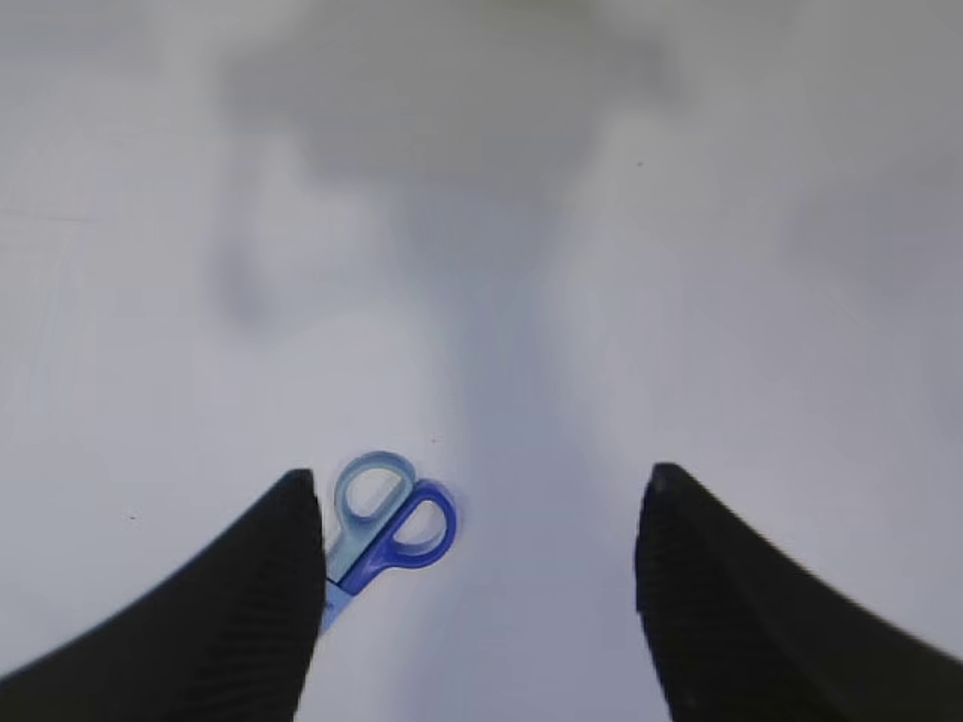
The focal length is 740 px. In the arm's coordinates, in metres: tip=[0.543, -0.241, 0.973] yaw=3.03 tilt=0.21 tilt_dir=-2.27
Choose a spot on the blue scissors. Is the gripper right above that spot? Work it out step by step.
Blue scissors: pixel (384, 528)
Going straight down, the gripper lands at: (416, 284)
Gap right in the image ≈ -0.015 m
Gap up in the image ≈ -0.097 m
Image right, in the arm's axes = (cos(yaw), sin(yaw)) = (cos(3.03), sin(3.03)) = (-0.994, 0.111)
Image up, in the arm's axes = (-sin(yaw), cos(yaw)) = (-0.111, -0.994)
Move = gap right × image right + gap up × image up = -0.015 × (-0.994, 0.111) + (-0.097) × (-0.111, -0.994) = (0.026, 0.095) m
Target = tip + move = (0.543, -0.241) + (0.026, 0.095) = (0.569, -0.146) m
Distance to move = √(0.026² + 0.095²) = 0.098 m
Lined up (within 0.02 m)? 0.098 ≥ 0.02, so no
